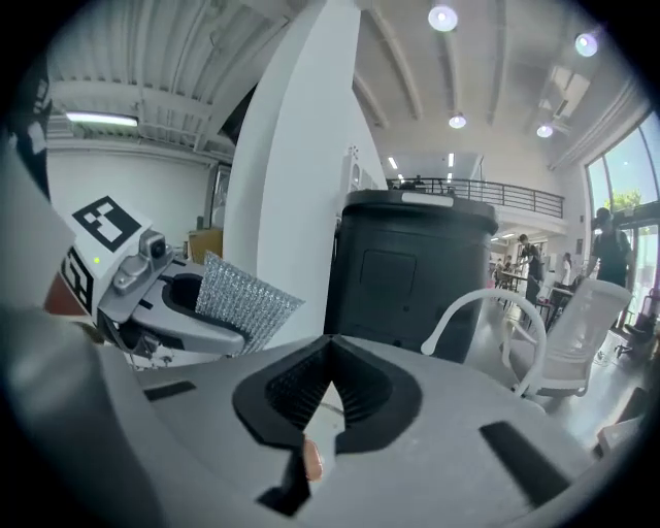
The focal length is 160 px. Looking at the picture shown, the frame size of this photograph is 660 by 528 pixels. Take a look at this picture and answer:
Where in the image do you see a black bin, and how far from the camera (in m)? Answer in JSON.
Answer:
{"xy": [413, 269], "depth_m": 0.428}

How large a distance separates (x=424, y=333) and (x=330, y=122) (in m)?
0.689

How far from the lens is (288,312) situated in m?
0.131

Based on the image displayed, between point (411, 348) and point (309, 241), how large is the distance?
461mm

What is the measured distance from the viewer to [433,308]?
41.0cm

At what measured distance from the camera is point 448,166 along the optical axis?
14.300ft

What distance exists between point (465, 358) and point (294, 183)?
0.765 metres

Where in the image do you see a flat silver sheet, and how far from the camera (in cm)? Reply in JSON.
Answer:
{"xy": [242, 304], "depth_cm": 11.7}

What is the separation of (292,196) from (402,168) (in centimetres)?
632.1

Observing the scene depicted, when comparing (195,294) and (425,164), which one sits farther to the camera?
(425,164)

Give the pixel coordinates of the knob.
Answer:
[312, 465]

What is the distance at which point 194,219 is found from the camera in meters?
2.641

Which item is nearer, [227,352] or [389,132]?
[227,352]

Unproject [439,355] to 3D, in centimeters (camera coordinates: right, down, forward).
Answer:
(34.7, 31.8, 40.1)

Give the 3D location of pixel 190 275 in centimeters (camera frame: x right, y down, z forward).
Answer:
(-15.0, 1.9, 12.8)

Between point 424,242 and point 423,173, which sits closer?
point 424,242

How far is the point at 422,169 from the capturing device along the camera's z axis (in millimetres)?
4766

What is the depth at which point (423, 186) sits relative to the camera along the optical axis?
4.906 metres

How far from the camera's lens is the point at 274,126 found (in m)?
0.246

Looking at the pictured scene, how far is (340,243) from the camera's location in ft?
1.797
